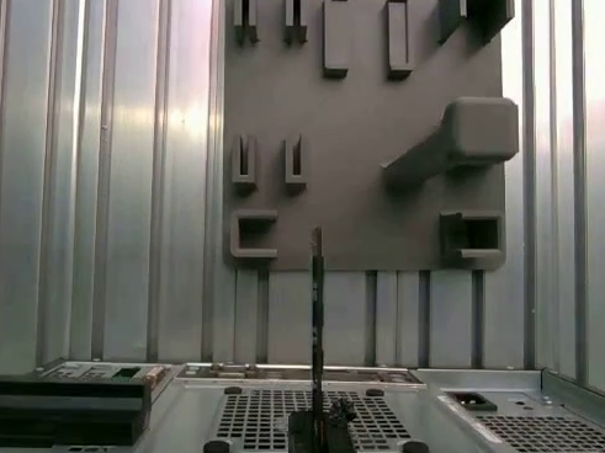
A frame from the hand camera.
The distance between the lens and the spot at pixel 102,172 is 352 mm.
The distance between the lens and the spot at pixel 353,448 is 127 mm.
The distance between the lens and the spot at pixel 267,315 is 355 mm.
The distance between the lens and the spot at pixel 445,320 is 363 mm.
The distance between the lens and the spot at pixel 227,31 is 360 mm.
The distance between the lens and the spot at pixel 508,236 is 368 mm.
